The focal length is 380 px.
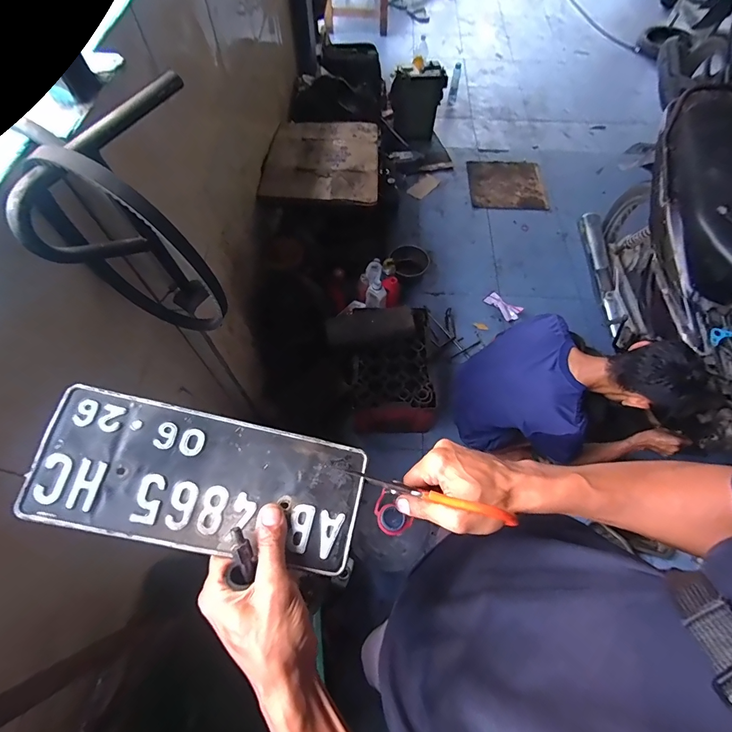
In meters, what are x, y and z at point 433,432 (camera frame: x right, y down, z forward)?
(0.285, 0.281, 1.607)

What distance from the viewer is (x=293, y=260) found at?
1.440 metres

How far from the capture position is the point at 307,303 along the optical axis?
1.505 metres

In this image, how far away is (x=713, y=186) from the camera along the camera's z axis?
1120 millimetres

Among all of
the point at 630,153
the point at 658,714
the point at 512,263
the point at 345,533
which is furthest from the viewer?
the point at 512,263

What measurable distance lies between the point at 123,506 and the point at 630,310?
5.652 feet

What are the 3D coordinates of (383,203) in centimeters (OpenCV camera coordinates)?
(10.1, -91.8, 216.0)

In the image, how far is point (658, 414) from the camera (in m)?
1.399

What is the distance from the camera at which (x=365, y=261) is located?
7.144ft

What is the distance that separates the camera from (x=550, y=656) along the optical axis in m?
0.269

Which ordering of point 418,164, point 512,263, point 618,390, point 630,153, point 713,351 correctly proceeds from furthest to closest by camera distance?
1. point 418,164
2. point 512,263
3. point 630,153
4. point 713,351
5. point 618,390

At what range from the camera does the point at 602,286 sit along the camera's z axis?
156.4cm

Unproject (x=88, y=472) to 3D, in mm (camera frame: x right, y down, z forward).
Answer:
(-231, 89, 318)

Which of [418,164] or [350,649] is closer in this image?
[350,649]

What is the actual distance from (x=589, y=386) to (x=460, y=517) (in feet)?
3.117

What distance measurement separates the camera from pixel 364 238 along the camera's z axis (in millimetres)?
2147

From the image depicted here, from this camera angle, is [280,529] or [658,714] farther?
[280,529]

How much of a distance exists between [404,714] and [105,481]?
0.399 metres

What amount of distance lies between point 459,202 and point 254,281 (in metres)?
1.604

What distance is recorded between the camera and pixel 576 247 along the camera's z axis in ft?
7.013

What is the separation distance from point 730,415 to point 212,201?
67.47 inches

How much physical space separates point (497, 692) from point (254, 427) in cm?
28.0
